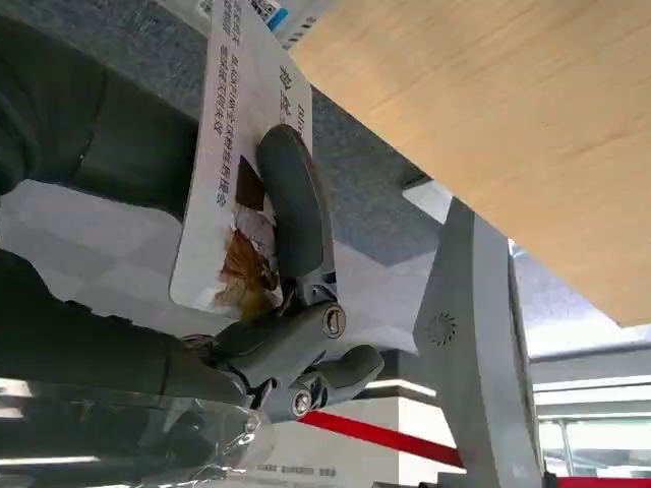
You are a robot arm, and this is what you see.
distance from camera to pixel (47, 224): 1821 mm
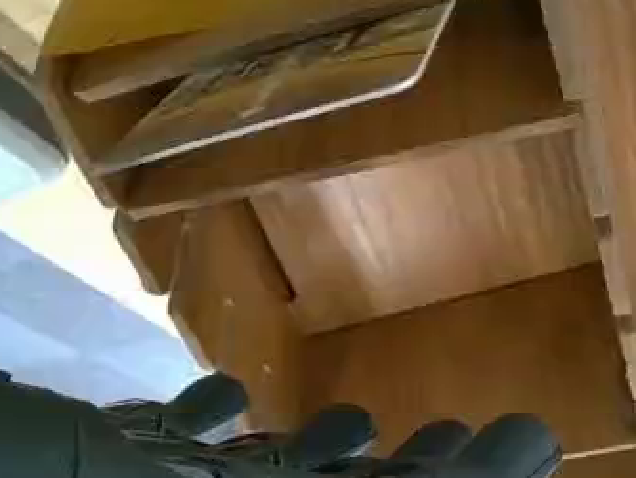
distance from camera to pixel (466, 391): 223 mm
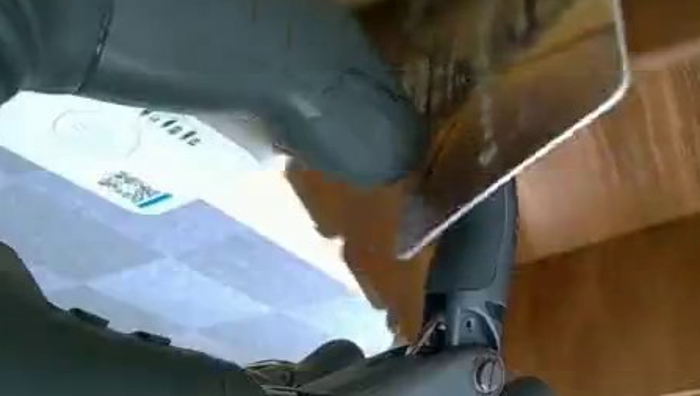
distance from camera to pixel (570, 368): 204 mm
